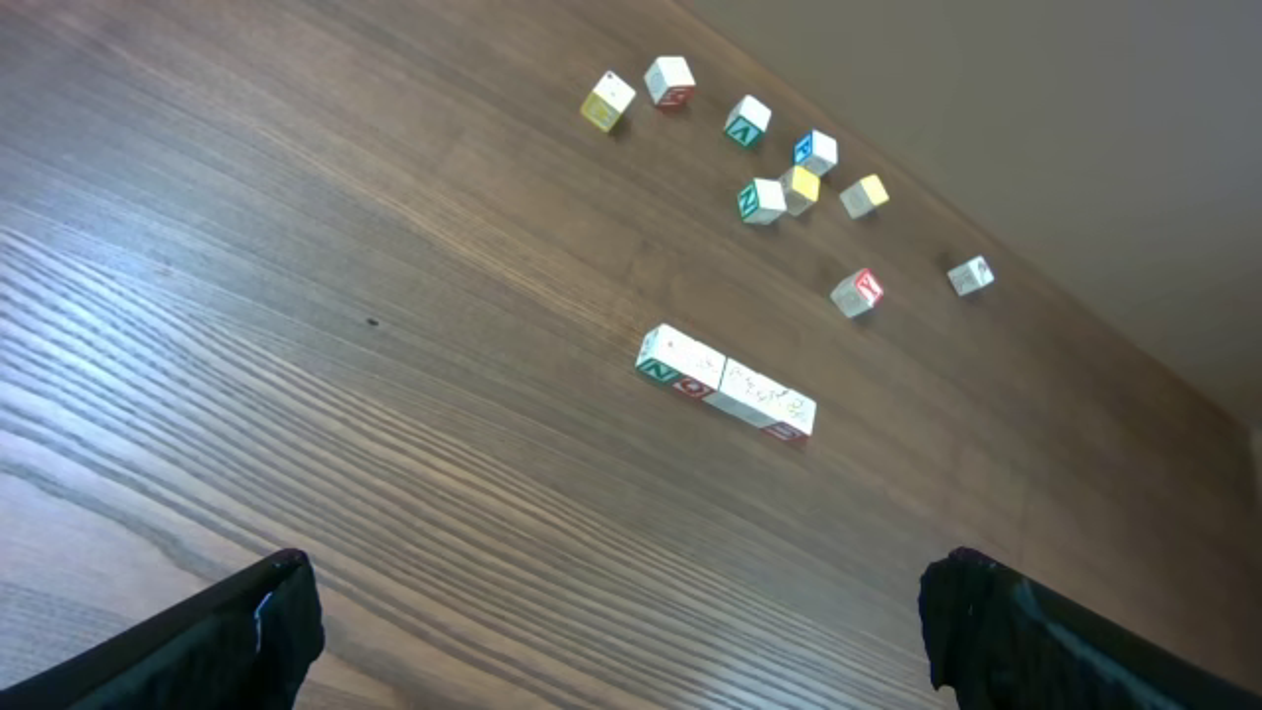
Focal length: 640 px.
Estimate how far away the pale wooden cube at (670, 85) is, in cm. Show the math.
Real span ~ 4.1 cm
Edges: (670, 58), (670, 107)
Span in pixels = 107 - 58 = 49 px
Distance = focal length * real span / span in pixels = 640 * 4.1 / 49 = 53.6 cm
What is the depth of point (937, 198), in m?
0.742
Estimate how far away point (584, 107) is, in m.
0.538
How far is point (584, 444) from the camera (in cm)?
45.1
